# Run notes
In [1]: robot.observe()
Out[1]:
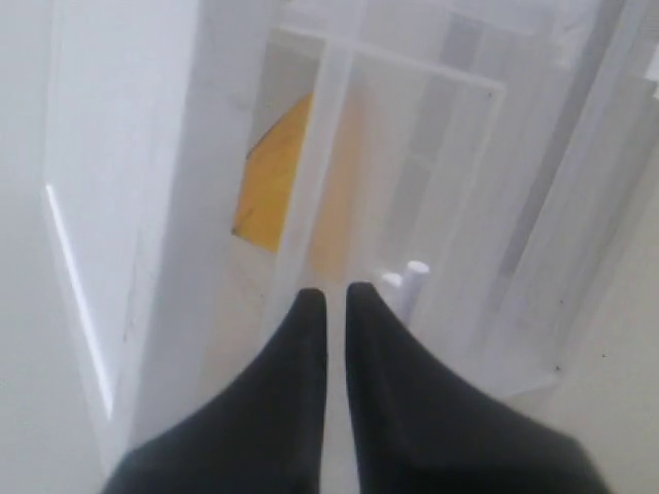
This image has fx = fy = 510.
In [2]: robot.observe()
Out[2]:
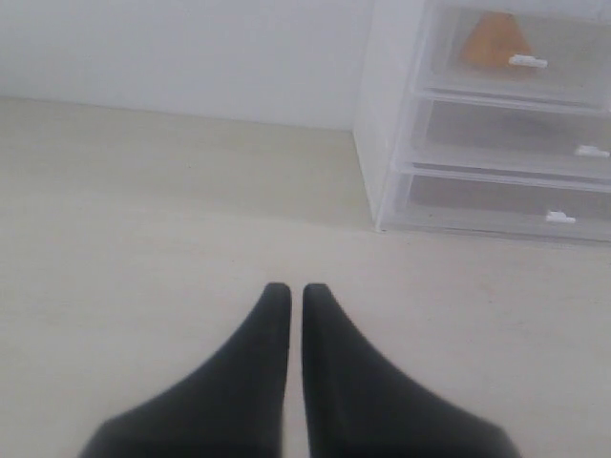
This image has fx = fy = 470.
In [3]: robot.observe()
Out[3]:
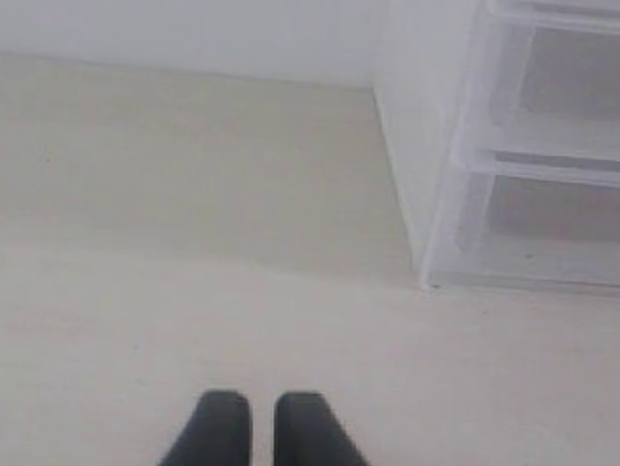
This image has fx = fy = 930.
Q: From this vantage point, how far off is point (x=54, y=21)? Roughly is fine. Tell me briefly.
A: Point (x=54, y=21) has a depth from the camera of 0.65 m.
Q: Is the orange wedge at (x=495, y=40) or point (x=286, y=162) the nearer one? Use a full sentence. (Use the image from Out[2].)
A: Between the orange wedge at (x=495, y=40) and point (x=286, y=162), the one more in the foreground is the orange wedge at (x=495, y=40).
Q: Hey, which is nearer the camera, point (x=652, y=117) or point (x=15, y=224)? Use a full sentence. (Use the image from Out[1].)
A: Weighing point (x=652, y=117) against point (x=15, y=224) for camera distance, the nearer is point (x=652, y=117).
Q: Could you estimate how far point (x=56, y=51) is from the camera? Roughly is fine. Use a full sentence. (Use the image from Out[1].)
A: Relative to the camera, point (x=56, y=51) sits at a depth of 0.31 m.
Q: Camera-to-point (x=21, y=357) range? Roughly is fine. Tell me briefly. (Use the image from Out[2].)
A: The scene depth at point (x=21, y=357) is 0.33 m.
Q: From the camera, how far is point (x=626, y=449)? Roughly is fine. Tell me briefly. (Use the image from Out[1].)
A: In camera coordinates, point (x=626, y=449) has a depth of 0.27 m.
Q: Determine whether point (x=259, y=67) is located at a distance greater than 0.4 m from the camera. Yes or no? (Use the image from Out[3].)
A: Yes.
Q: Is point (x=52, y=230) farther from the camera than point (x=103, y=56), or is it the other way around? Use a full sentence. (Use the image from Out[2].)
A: From the camera's viewpoint, the farther of point (x=52, y=230) and point (x=103, y=56) is point (x=103, y=56).
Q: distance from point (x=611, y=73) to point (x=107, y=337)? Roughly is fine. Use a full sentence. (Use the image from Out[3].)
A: Measured point to point, point (x=611, y=73) and point (x=107, y=337) are 0.27 m apart.
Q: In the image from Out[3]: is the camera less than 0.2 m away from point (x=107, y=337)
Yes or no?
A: No.
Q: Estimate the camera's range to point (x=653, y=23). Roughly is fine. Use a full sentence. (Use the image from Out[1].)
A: Judging by eye, point (x=653, y=23) is 0.24 m from the camera.
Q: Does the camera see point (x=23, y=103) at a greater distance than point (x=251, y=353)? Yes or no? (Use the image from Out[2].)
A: Yes.
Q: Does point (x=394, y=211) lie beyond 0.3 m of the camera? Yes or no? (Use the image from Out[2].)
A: Yes.
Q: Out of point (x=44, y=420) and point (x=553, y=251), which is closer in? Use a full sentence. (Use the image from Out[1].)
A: Of point (x=44, y=420) and point (x=553, y=251), nearest the camera position is point (x=553, y=251).
